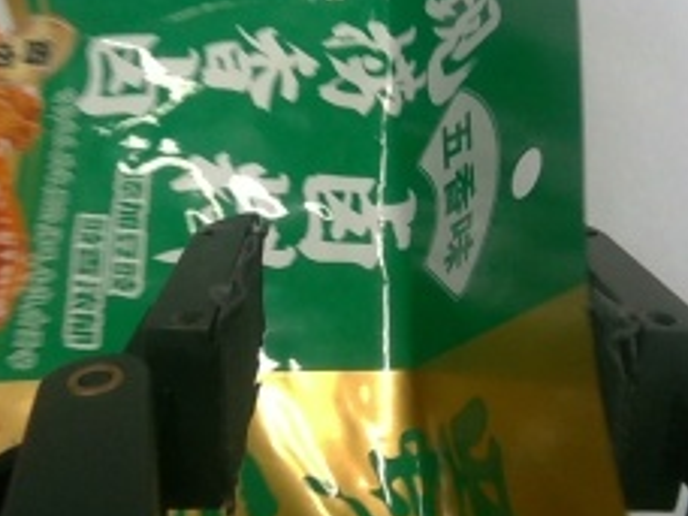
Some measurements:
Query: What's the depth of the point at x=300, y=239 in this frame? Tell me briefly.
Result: Seen from the camera, the point at x=300, y=239 lies at a depth of 5.1 inches.
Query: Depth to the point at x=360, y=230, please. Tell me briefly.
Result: Looking through the camera, the point at x=360, y=230 is about 5.2 inches away.
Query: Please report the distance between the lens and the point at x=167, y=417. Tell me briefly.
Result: Along the camera's viewing axis, the point at x=167, y=417 is 3.0 inches out.
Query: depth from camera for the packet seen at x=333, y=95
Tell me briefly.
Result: The estimated depth of the packet seen at x=333, y=95 from the camera is 5.6 inches.
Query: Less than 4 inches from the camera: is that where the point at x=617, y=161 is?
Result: no
